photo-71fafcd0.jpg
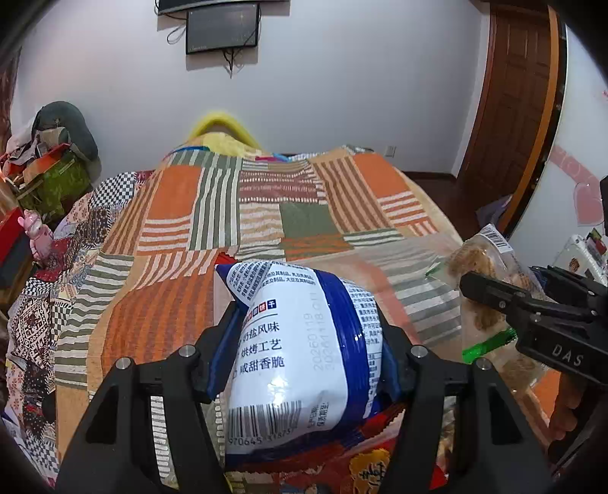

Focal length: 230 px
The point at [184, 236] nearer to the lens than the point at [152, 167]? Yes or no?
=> Yes.
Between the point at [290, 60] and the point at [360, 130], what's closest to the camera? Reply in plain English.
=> Looking at the point at [290, 60] and the point at [360, 130], what sits nearer the lens is the point at [290, 60].
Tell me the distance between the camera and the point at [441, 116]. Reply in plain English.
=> From where the picture was taken, the point at [441, 116] is about 1.49m away.
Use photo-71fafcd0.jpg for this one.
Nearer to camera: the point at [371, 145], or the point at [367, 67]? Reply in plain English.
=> Between the point at [367, 67] and the point at [371, 145], the nearer to the camera turns out to be the point at [367, 67].
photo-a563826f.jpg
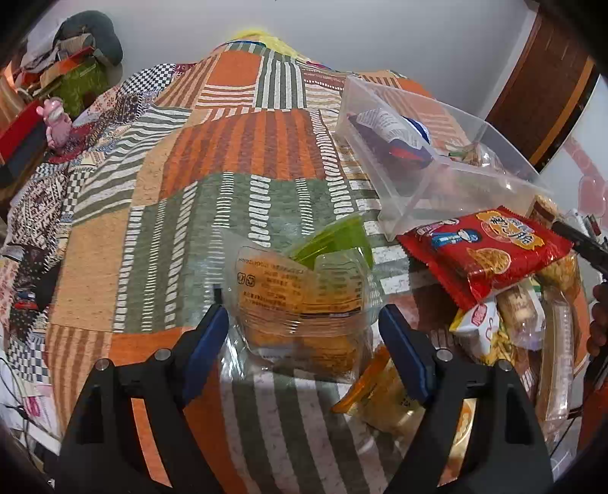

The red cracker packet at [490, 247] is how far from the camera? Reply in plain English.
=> From where the picture was taken, the red cracker packet at [490, 247] is about 0.11m away.
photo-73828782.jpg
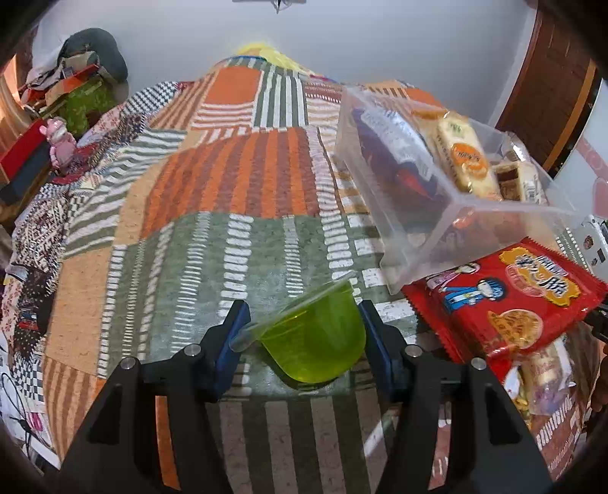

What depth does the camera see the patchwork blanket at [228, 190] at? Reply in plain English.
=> In camera coordinates, the patchwork blanket at [228, 190] has a depth of 0.18m.
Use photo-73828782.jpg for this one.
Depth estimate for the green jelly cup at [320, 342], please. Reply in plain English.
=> The range from the camera to the green jelly cup at [320, 342] is 0.10m.
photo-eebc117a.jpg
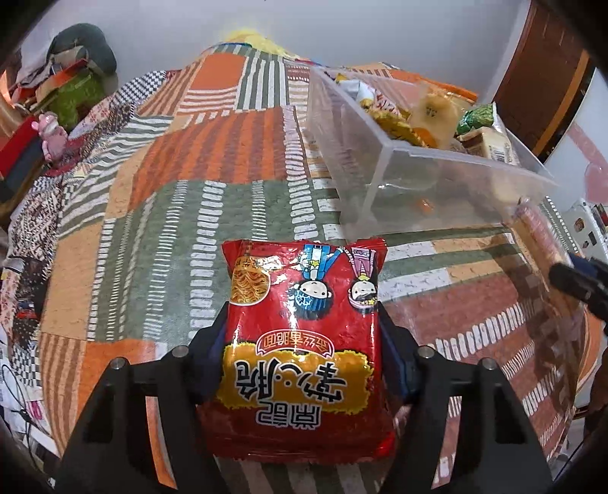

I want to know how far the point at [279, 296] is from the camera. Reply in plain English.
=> The z-distance from the camera to the point at [279, 296] is 0.09m.
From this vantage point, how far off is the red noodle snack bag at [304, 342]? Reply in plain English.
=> From the viewpoint of this photo, the red noodle snack bag at [304, 342] is 0.08m away.
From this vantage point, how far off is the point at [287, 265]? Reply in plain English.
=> Relative to the camera, the point at [287, 265] sits at a depth of 0.10m.
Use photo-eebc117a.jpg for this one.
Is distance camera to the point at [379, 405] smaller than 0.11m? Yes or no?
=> Yes.
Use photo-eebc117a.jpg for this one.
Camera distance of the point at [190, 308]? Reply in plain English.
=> The point at [190, 308] is at a depth of 0.12m.
